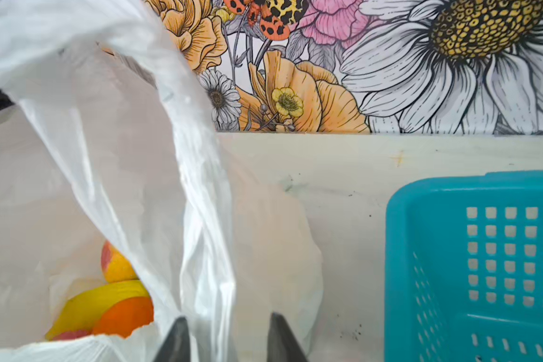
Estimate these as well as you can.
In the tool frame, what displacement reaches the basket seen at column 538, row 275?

right 21.6 centimetres; down 8.2 centimetres; forward 9.7 centimetres

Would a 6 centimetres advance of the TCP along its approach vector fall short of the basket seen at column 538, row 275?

yes

